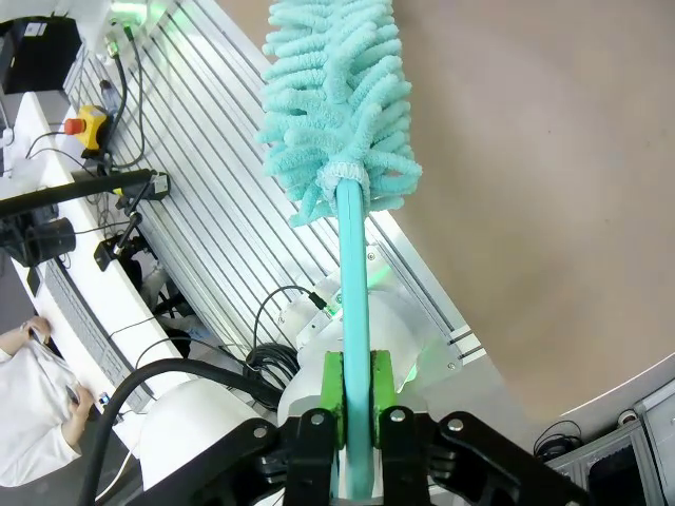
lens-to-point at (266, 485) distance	97 mm
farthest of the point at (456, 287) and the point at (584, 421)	the point at (584, 421)
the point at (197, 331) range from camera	799 mm
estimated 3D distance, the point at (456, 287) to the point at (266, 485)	323 mm
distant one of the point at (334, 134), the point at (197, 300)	the point at (197, 300)
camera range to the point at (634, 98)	233 mm
